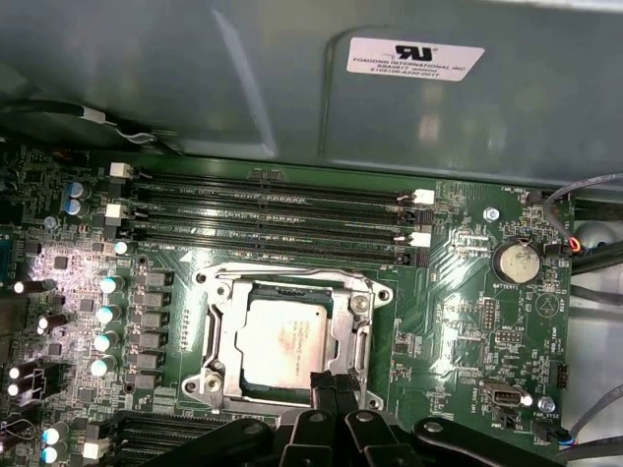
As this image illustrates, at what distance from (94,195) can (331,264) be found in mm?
129

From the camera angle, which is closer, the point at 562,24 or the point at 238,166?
the point at 562,24

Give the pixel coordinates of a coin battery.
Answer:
(513, 262)

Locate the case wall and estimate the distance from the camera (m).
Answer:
[289,97], 0.124 m

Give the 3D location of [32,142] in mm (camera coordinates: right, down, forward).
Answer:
(-126, -41, 174)

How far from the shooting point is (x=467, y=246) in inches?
7.89

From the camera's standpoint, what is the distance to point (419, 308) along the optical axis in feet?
0.652

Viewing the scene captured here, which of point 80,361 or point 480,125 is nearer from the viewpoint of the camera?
point 480,125

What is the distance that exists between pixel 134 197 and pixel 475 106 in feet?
0.513

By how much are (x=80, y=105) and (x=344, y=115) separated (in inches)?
4.27

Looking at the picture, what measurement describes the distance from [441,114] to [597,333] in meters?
0.173

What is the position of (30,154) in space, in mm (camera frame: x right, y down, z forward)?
(-150, -42, 205)

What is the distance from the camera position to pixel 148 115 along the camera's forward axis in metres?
0.163

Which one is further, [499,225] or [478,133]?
[499,225]

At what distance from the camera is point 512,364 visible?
0.646 feet

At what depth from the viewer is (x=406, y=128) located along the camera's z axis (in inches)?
5.57

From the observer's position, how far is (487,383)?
19.3 centimetres

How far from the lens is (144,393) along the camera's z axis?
19.7 centimetres

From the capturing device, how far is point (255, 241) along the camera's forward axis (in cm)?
19.8

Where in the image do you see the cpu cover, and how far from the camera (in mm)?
(222, 338), 192 mm
